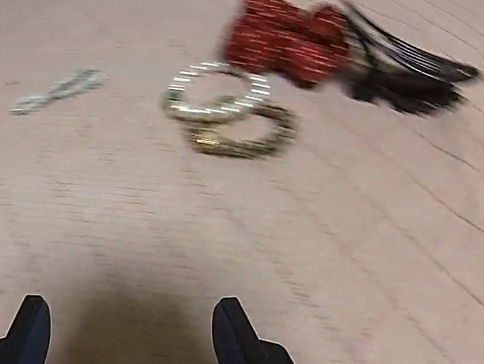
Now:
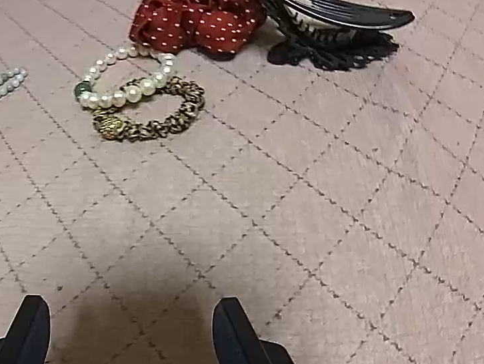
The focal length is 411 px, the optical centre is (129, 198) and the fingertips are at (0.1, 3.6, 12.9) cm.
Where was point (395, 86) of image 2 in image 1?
[459, 136]
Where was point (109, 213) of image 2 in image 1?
[209, 226]
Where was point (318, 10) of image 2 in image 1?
[399, 54]
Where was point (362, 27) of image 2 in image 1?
[436, 78]
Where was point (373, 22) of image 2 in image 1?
[447, 74]
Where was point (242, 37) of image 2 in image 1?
[327, 69]
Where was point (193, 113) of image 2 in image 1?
[285, 138]
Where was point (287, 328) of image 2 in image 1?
[371, 346]
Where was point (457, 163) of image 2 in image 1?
out of view
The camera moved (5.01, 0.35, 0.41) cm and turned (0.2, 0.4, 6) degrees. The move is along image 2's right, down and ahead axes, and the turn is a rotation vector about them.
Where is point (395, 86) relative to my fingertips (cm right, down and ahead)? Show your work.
Match in image 1: (459, 136)
Lens distortion: too large to triangulate
Estimated depth ~ 19.4 cm
Right of the camera ~ 15.3 cm
Down from the camera ~ -6.5 cm
Offset = (right, down, depth) - fingertips = (15.3, -6.5, 19.4) - (0.1, 3.6, 12.9) = (15.2, -10.1, 6.5) cm
Would the fingertips close on that exact spot? no
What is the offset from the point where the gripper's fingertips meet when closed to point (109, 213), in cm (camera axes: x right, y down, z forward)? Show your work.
Match in image 1: (209, 226)
Lens distortion: small
With the camera's turn undone = (209, 226) rotated by (-0.2, -0.4, -6) degrees = (209, 219)
Shift in x = 209 - 109 = 100 px
Pixels from centre = 209 - 129 = 80 px
Depth = (focal length * move right - pixels from centre * move ahead) / shift = (411 * 5.01 - 80 * 0.41) / 100 = (2059.11 - 32.8) / 100 = 2026.31 / 100 = 20.3 cm
Right of the camera = (x - centre x) * depth / focal length = (109 - 129) * 20.3 / 411 = -1.0 cm
Down from the camera = (y - centre y) * depth / focal length = (213 - 198) * 20.3 / 411 = 0.7 cm
Offset = (right, down, depth) - fingertips = (-1.0, 0.7, 20.3) - (0.1, 3.6, 12.9) = (-1.1, -2.9, 7.4) cm
Would the fingertips close on that exact spot? no
